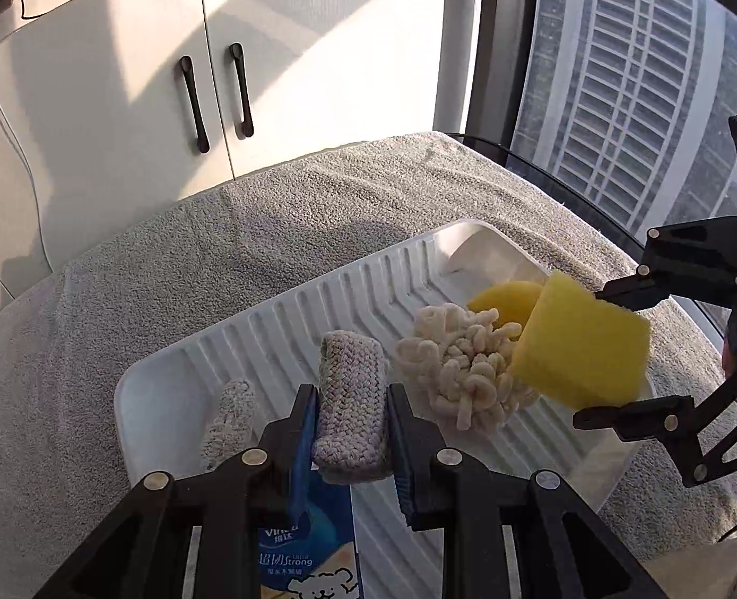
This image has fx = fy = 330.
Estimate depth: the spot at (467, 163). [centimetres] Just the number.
37.1
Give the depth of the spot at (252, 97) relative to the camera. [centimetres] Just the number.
34.0
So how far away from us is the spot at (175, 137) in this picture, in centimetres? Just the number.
31.3
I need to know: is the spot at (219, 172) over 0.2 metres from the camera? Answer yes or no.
yes
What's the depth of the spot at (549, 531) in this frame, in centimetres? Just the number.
4.8
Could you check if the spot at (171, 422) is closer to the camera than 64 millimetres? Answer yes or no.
no
